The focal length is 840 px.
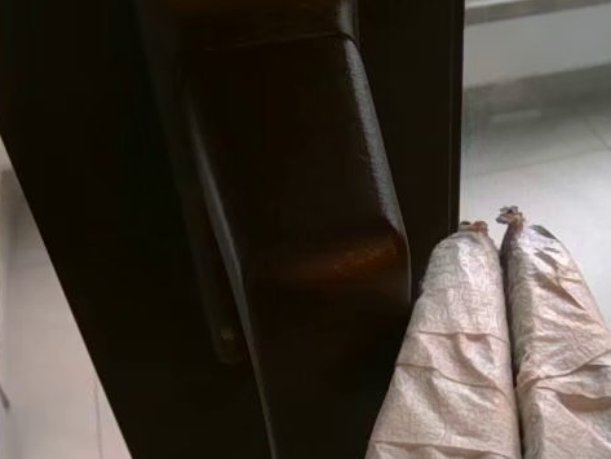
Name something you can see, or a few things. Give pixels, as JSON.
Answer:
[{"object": "dark bar handle", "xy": [293, 198]}]

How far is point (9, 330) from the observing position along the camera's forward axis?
5.236ft

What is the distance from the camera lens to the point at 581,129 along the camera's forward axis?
202.7 centimetres

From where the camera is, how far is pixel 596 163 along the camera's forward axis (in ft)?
6.319

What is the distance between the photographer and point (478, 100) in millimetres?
2032
